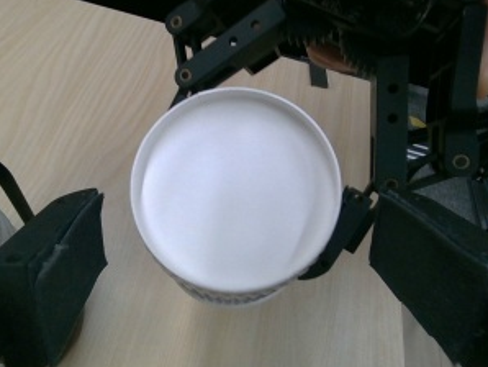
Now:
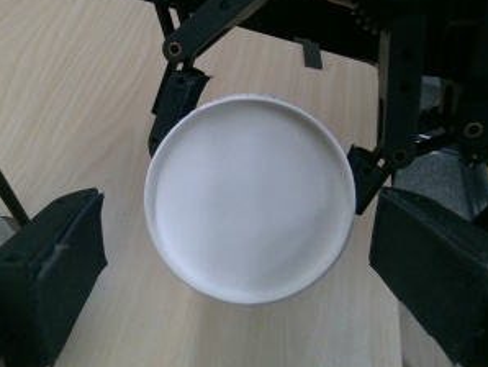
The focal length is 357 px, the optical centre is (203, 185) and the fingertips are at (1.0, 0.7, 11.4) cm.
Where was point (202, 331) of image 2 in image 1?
[208, 347]
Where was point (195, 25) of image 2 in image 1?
[206, 56]
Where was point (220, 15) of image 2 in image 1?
[229, 49]
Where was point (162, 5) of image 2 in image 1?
[180, 41]
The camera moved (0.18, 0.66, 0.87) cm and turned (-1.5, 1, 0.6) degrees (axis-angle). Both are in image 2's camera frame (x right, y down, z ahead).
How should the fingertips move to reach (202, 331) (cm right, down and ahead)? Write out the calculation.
In image 1: (208, 347)
Lens distortion: small
Without the rotation = (208, 347) rotated by (1.5, -1, -0.6) degrees = (203, 336)
Disparity in y = 336 - 331 = 5 px, too small to triangulate
Estimated depth ≈ 23.3 cm
Right of the camera = (x - centre x) × depth / focal length = (202 - 203) × 23.3 / 357 = -0.1 cm
Down from the camera = (y - centre y) × depth / focal length = (331 - 185) × 23.3 / 357 = 9.5 cm
Offset = (right, down, depth) - fingertips = (-0.1, 9.5, 23.3) - (1.0, 0.7, 11.4) = (-1.1, 8.8, 11.9) cm
Between the fingers? no
